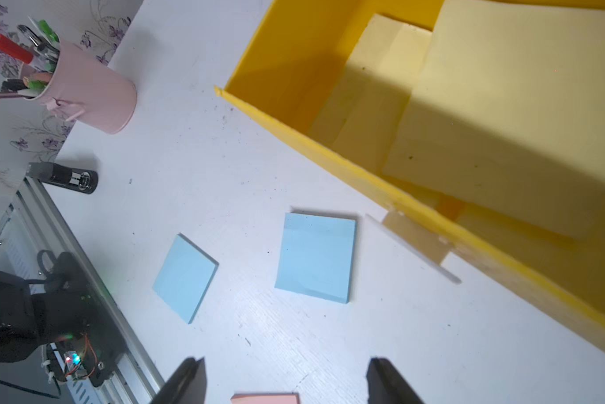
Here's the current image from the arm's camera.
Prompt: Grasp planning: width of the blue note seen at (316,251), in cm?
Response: I'd put it at 7.5 cm.

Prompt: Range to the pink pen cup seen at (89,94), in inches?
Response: Maybe 16.3 in.

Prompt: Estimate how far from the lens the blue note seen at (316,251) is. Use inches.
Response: The blue note seen at (316,251) sits about 11.9 in away.

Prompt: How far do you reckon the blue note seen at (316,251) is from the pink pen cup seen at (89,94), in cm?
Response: Close to 37.2 cm.

